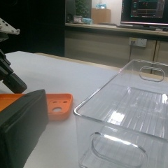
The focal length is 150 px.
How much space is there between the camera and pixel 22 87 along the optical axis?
0.323 m

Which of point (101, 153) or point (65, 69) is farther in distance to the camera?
point (65, 69)

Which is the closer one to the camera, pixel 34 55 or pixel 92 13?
pixel 34 55

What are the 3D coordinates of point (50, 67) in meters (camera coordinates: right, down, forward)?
(-0.108, -0.054, 0.524)

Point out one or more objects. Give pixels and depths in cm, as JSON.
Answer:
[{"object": "empty bin", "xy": [128, 101], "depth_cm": 30.9}, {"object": "case", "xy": [59, 105], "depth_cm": 30.2}]

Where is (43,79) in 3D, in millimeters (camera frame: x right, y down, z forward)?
(-105, -12, 427)

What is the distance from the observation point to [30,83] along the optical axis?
405mm

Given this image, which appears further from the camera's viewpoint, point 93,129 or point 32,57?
point 32,57

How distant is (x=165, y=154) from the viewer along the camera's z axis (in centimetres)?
11.4

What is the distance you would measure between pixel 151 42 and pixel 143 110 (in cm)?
130.8

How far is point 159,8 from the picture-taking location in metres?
1.530

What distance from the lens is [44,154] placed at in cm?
20.0

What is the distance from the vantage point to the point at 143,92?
0.349 metres

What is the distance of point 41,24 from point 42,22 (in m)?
0.028

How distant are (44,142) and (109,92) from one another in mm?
116

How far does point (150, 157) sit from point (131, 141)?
0.071 feet

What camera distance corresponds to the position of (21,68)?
51.6 cm

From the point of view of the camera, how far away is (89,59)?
178.9cm
